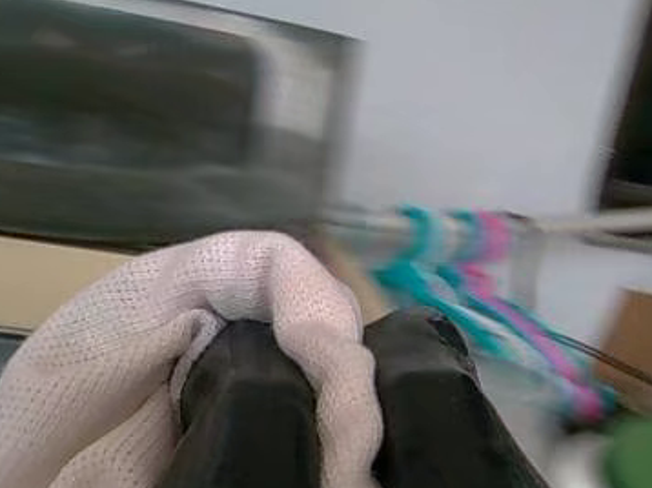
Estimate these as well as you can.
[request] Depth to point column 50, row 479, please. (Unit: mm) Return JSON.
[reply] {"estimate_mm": 81}
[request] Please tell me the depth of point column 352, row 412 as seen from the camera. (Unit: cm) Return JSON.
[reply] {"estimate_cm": 7.1}
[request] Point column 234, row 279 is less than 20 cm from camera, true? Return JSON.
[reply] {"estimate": true}
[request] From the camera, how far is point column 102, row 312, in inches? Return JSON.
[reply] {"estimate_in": 3.7}
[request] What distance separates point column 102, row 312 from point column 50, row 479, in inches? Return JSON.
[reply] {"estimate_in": 0.9}
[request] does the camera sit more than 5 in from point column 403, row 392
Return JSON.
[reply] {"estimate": false}
